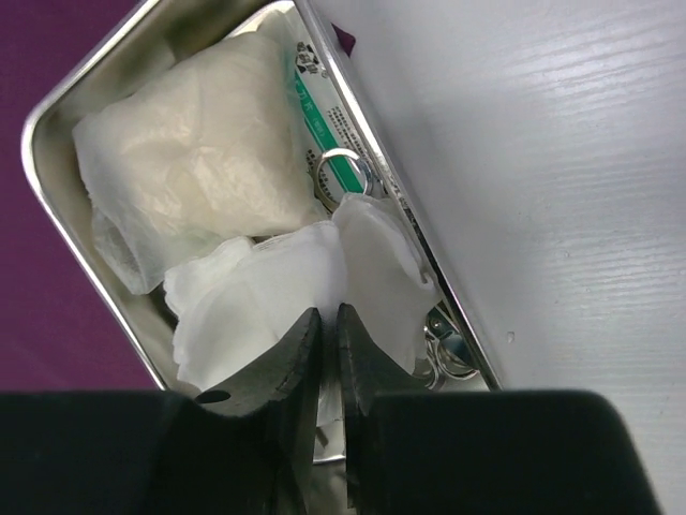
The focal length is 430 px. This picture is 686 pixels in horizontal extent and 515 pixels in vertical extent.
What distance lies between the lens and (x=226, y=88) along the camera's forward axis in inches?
6.16

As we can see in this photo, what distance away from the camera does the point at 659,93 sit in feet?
0.49

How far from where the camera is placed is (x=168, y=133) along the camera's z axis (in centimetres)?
16.4

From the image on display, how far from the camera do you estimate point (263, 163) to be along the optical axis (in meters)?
0.16

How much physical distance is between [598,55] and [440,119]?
6.0 centimetres

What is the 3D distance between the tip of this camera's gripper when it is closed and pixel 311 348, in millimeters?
37

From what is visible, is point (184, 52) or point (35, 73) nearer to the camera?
point (184, 52)

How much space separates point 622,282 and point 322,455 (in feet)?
0.59

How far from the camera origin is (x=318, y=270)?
0.15 metres

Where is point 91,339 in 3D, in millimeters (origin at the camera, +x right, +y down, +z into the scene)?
(-177, 55, 294)

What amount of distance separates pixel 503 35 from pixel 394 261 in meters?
0.10

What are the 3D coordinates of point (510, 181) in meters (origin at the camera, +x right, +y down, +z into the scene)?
(0.068, -0.032, 0.174)

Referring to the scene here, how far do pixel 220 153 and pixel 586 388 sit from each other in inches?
7.31

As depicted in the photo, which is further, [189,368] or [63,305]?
[63,305]

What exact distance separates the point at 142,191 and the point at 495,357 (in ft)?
0.57

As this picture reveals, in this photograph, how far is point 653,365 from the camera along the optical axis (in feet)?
0.58

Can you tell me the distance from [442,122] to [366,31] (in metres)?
0.05

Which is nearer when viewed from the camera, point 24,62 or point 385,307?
point 385,307

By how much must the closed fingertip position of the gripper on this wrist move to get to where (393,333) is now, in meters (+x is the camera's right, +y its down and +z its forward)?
(0.024, 0.008, 0.013)

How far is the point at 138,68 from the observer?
0.589ft

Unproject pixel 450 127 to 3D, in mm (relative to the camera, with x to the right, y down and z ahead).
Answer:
(44, -55, 175)

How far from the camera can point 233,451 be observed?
0.06 metres

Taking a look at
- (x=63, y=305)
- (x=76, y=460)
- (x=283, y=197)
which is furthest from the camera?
(x=63, y=305)

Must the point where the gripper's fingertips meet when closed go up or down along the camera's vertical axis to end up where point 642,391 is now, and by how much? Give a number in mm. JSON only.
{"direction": "down", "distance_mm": 37}

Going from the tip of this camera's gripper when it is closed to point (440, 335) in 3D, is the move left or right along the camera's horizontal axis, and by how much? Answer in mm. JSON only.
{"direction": "right", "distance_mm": 50}

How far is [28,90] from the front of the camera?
0.805ft

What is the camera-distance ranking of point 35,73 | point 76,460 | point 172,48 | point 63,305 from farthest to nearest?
point 63,305, point 35,73, point 172,48, point 76,460
